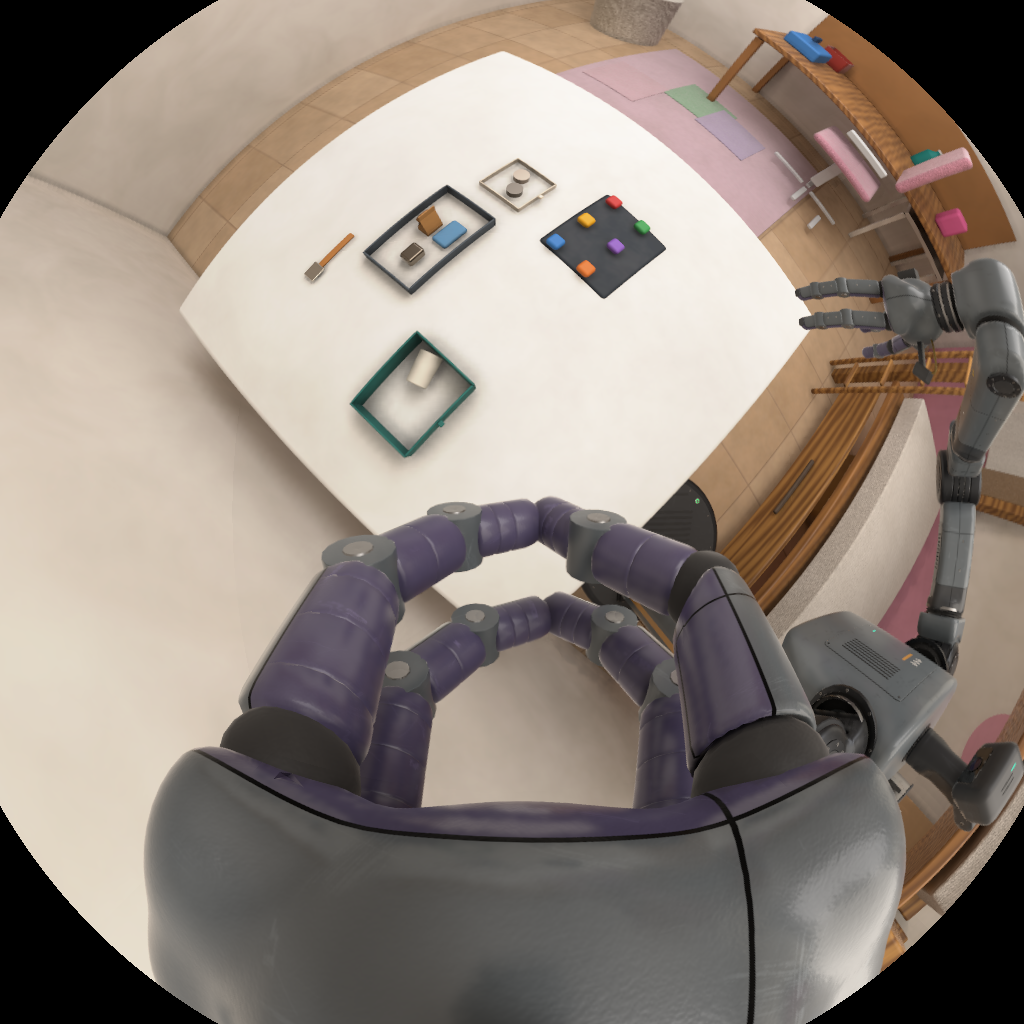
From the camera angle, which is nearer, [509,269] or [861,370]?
[509,269]

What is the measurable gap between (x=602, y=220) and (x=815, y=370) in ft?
5.63

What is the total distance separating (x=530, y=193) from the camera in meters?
0.52

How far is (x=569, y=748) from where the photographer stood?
80.1 centimetres

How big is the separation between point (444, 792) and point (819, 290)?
0.89 m

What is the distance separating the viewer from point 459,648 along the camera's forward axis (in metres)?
0.12

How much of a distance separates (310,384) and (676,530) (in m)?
1.22

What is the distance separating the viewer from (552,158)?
1.614ft

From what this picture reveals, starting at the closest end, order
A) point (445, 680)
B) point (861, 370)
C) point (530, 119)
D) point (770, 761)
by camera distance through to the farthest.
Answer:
point (770, 761) → point (445, 680) → point (530, 119) → point (861, 370)

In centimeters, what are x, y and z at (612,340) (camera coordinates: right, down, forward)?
(18.9, -32.2, 59.8)

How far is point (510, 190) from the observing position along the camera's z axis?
501 millimetres

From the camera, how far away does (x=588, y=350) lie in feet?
1.97

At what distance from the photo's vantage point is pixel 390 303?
21.98 inches

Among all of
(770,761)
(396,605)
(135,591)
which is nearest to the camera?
(770,761)

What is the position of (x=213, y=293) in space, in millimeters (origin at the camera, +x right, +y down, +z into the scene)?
(-692, -506, 504)

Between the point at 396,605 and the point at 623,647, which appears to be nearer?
the point at 396,605

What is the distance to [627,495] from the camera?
2.185 feet

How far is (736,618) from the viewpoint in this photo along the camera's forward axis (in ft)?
0.19

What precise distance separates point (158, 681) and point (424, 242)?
800 millimetres

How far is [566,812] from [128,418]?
32.40 inches

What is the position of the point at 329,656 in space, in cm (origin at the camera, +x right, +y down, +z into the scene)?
(-3.0, 2.4, 5.0)

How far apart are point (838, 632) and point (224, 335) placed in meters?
1.32

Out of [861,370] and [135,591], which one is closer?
[135,591]
